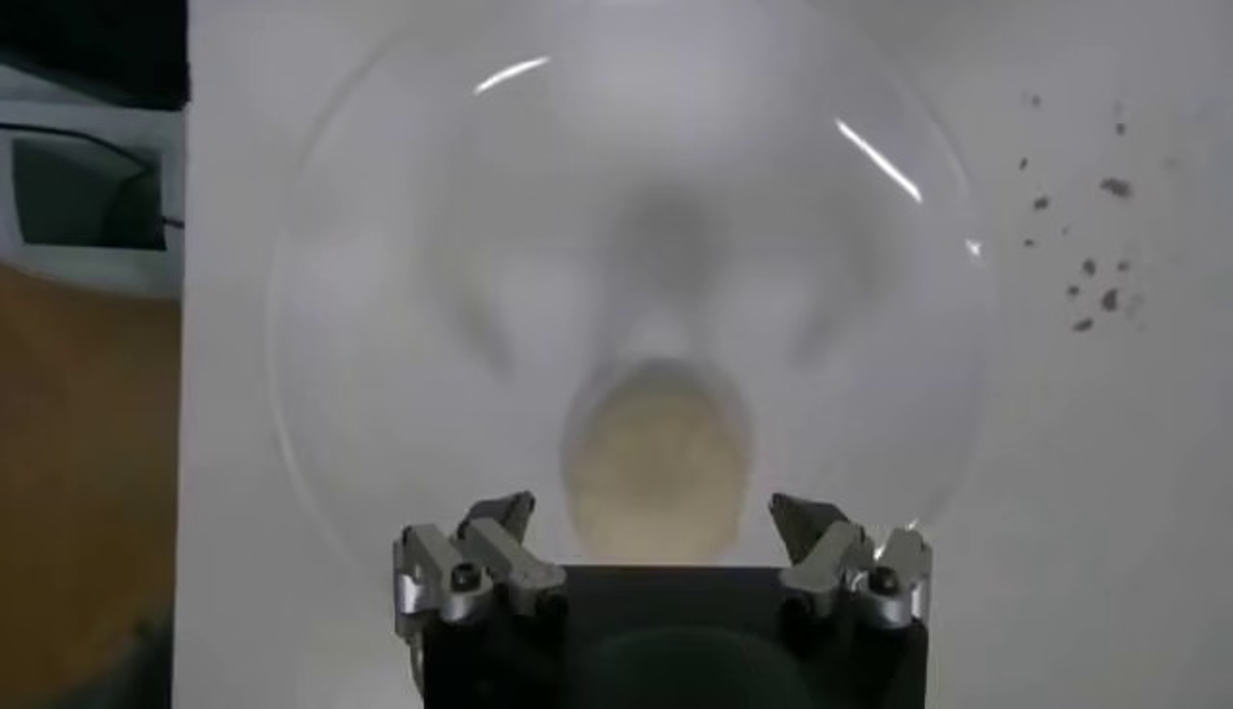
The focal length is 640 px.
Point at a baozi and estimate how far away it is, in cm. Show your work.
Location: (655, 465)
Opposite edges: (567, 470), (746, 470)
Apparent size = 746 - 567 = 179 px
Real size ≈ 8.3 cm
Depth = focal length × real size / apparent size = 640 × 8.3 / 179 = 29.7 cm
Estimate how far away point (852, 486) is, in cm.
30.2
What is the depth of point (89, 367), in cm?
102.9
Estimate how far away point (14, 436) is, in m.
1.030
